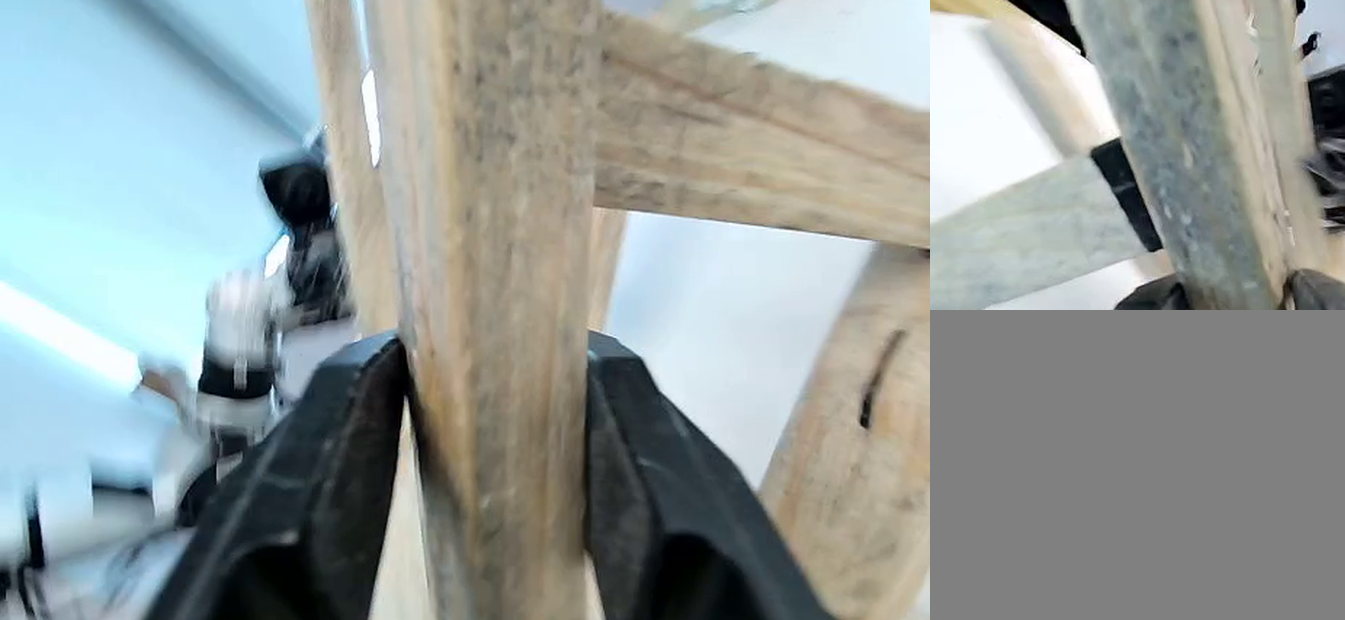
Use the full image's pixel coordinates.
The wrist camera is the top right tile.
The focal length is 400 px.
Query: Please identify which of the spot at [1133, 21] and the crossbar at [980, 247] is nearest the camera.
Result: Going with the spot at [1133, 21].
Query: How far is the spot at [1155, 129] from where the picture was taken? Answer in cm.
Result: 7.9 centimeters.
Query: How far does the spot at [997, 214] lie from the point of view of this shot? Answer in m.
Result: It's 0.118 meters away.
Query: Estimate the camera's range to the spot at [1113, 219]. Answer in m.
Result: That's 0.105 meters.
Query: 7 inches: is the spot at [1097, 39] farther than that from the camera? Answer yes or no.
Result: No
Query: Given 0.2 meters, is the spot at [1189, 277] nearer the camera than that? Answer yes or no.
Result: Yes
